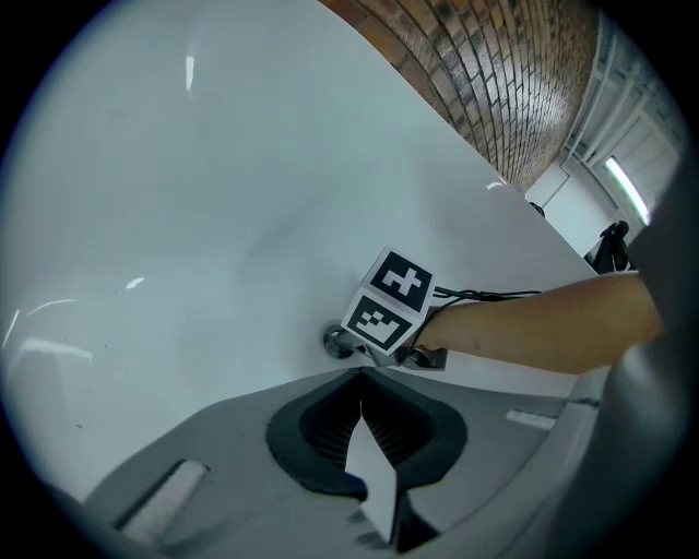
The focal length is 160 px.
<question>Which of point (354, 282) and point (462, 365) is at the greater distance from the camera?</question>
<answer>Point (462, 365).</answer>
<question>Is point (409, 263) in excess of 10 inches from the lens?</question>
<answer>Nope.</answer>
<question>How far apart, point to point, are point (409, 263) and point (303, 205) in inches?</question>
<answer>Roughly 8.2 inches.</answer>
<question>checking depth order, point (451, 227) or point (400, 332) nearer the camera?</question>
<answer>Point (400, 332).</answer>
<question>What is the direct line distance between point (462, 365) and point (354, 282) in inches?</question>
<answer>Roughly 15.2 inches.</answer>
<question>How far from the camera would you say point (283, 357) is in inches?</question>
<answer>Roughly 9.7 inches.</answer>
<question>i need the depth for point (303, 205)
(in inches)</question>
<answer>Roughly 10.3 inches.</answer>
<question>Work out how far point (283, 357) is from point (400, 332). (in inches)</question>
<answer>Roughly 8.0 inches.</answer>
